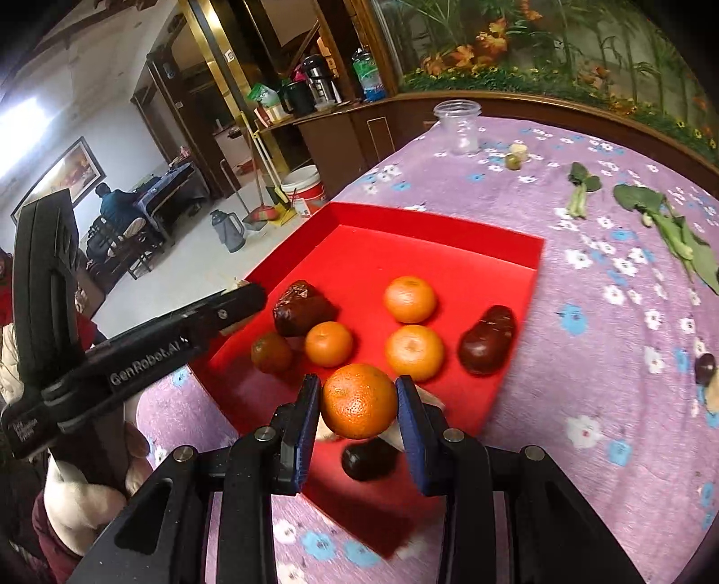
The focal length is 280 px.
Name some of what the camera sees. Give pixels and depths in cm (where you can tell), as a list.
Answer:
- orange (359, 401): 10.4 cm
- counter (606, 340)

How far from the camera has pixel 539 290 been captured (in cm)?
18.6

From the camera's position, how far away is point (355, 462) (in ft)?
0.43

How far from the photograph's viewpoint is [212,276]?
1890 millimetres

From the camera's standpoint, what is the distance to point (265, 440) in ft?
0.24

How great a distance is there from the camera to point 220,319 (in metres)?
0.14

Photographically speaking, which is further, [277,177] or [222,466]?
[277,177]

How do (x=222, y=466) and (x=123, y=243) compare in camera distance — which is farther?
(x=123, y=243)

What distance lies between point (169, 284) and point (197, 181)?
183.9 centimetres

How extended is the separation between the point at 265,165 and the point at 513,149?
199.3cm

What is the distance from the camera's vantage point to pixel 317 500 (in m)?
0.12

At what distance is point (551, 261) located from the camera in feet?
0.64

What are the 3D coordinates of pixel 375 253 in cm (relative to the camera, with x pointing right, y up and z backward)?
(1.9, 5.6, -26.7)

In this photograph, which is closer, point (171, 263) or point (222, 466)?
point (222, 466)

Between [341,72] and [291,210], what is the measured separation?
1.15m

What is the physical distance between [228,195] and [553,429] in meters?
3.84

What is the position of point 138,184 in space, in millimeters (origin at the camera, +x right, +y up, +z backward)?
(-3450, 1995, -3037)

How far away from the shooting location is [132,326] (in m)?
1.91
